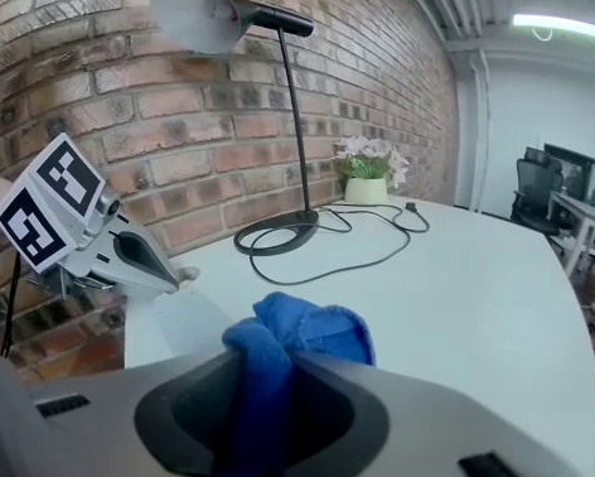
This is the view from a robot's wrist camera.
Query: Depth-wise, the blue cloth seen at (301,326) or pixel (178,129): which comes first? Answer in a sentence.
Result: The nearer to the camera, of the blue cloth seen at (301,326) and pixel (178,129), is the blue cloth seen at (301,326).
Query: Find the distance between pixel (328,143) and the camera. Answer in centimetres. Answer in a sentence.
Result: The camera sees pixel (328,143) at a depth of 53.4 cm.
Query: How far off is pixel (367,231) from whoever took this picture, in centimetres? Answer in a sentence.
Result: Looking through the camera, pixel (367,231) is about 38.2 cm away.
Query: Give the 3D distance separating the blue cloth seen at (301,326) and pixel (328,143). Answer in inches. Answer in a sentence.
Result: From the blue cloth seen at (301,326) to pixel (328,143) it is 21.6 in.
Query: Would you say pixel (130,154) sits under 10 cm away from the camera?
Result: no
